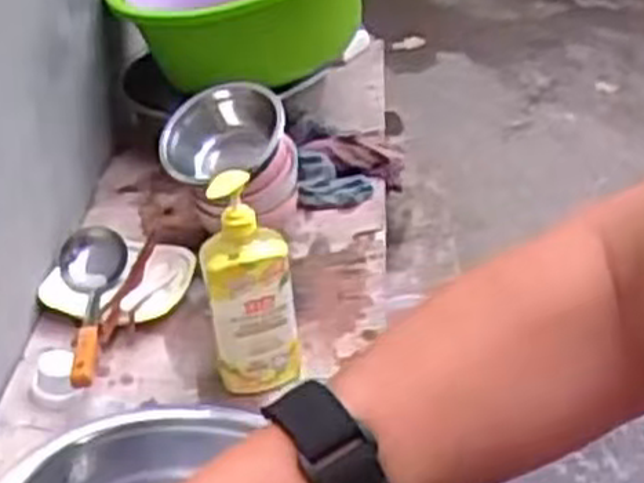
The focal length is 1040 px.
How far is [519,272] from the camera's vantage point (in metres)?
0.394

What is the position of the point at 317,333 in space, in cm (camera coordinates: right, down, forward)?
(-0.7, 11.9, 133.3)

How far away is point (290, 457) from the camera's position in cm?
36.5

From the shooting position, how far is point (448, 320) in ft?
1.249

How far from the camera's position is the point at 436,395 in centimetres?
37.3

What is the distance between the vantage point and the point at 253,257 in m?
1.160

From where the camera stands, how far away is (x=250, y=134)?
5.075 feet

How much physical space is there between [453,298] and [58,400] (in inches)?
34.98

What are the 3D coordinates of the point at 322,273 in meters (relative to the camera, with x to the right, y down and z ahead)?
(-0.002, 0.045, 1.405)

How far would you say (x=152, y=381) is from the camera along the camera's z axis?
126.8 centimetres

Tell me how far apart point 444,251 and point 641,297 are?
1321 millimetres

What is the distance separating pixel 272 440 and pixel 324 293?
1.008 meters

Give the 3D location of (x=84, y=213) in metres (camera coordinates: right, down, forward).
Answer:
(-0.363, -0.043, 1.564)

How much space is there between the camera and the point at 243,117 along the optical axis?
5.064 feet

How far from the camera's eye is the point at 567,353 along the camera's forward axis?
378 millimetres
